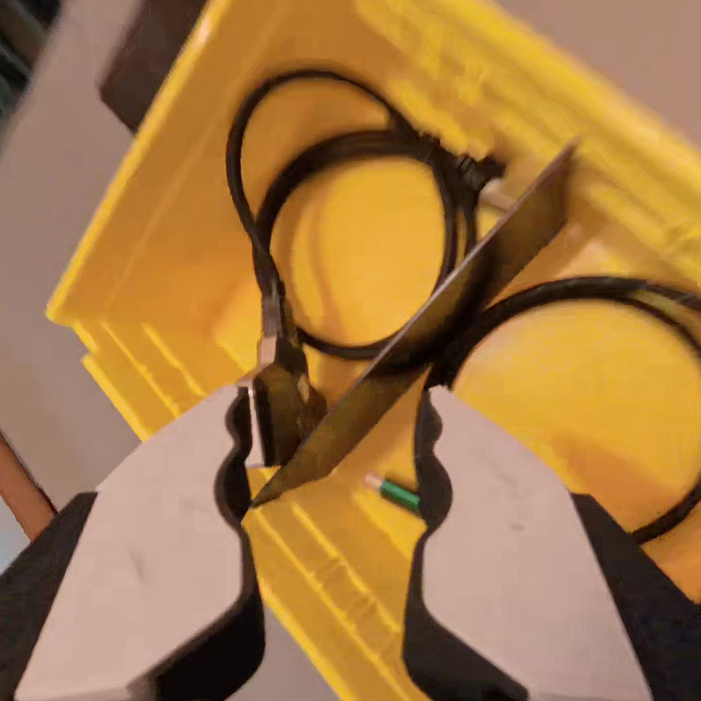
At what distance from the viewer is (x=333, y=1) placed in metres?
0.263

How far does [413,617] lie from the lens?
6.9 centimetres

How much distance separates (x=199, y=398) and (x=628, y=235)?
21.9 centimetres

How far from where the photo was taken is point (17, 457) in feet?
1.449

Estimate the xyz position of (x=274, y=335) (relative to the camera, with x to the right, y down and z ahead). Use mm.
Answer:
(-37, -4, 255)

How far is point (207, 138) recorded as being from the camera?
0.266 m

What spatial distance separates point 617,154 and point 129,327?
0.245m

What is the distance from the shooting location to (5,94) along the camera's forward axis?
1.613 m

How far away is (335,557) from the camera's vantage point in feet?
0.815

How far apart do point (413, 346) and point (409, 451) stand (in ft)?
0.252

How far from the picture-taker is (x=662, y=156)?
16.4cm

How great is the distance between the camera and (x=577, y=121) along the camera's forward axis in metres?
0.187

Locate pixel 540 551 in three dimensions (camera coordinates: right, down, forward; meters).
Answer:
(0.029, 0.031, 0.076)

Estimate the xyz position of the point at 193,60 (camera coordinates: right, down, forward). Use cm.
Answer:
(-6.6, -11.5, 23.9)

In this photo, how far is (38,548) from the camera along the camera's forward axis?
7.5cm
